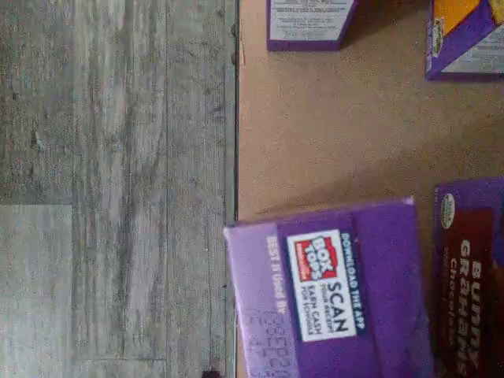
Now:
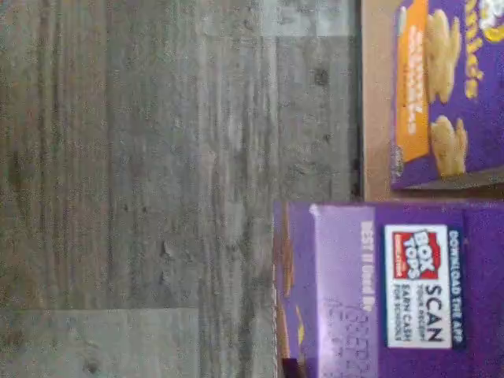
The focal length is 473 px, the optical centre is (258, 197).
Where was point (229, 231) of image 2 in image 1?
[108, 122]
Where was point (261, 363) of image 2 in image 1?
[141, 266]
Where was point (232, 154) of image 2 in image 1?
[113, 35]
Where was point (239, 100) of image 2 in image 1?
out of view
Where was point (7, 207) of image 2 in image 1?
out of view
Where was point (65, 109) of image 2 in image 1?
out of view
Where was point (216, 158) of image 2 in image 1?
[94, 40]
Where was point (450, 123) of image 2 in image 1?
out of view
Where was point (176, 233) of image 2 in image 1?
[48, 122]
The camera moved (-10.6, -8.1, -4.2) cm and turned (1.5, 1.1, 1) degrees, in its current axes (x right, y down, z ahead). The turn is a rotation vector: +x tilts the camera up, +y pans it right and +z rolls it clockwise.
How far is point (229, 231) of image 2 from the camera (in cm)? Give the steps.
In image 1: (108, 122)
Lens distortion: small
With the camera's turn undone = (108, 122) rotated by (-1.5, -1.1, -1) degrees = (97, 137)
Parallax in x = 97 - 229 = -132 px
Pixels from centre = 97 - 258 = -161 px
Depth = (focal length · move right - pixels from centre · move ahead) / parallax = (473 · (-10.6) - (-161) · (-4.2)) / (-132) = (-5013.8 - 676.2) / (-132) = -5690 / (-132) = 43.1 cm
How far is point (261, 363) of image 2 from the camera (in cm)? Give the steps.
In image 1: (141, 266)
Lens distortion: small
With the camera's turn undone = (141, 266) rotated by (-1.5, -1.1, -1) degrees = (132, 281)
Parallax in x = 132 - 261 = -129 px
Pixels from centre = 132 - 258 = -126 px
Depth = (focal length · move right - pixels from centre · move ahead) / parallax = (473 · (-10.6) - (-126) · (-4.2)) / (-129) = (-5013.8 - 529.2) / (-129) = -5543 / (-129) = 43.0 cm
